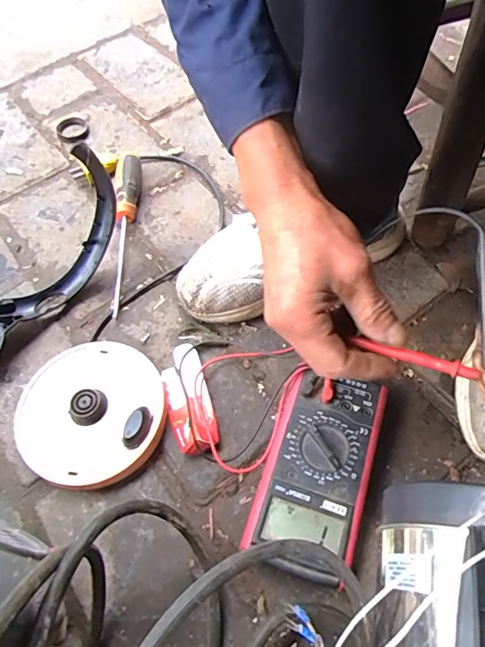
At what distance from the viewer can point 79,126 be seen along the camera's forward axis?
71.0 cm

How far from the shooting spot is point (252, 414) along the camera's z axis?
46.5 cm

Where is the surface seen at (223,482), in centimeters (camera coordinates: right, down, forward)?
(-1.8, 14.7, 43.3)

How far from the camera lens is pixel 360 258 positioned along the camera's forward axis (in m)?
0.290

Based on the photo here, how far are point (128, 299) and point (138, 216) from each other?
0.431ft

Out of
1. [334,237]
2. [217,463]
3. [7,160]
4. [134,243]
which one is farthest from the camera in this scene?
[7,160]

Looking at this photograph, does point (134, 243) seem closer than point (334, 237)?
No

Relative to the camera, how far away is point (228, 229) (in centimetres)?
51.3

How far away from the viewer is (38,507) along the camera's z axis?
1.420ft

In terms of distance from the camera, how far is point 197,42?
316 mm

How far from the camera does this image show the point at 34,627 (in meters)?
0.253

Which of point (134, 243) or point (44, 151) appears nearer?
point (134, 243)

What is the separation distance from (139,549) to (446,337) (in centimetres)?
37.2

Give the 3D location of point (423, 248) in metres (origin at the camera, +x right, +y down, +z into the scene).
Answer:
(0.218, -0.090, 0.561)

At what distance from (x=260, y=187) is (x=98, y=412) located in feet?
0.873

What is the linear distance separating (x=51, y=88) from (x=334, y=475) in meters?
0.748

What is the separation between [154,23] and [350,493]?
0.895 m

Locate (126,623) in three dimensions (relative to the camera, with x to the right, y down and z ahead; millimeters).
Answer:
(-95, 245, 381)

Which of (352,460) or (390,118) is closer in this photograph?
(390,118)

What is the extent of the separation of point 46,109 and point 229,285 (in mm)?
497

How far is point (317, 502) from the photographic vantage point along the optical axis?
15.35 inches

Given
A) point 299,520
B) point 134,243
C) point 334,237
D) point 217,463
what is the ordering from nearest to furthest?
point 334,237 < point 299,520 < point 217,463 < point 134,243

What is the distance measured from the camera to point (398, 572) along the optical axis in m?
0.295
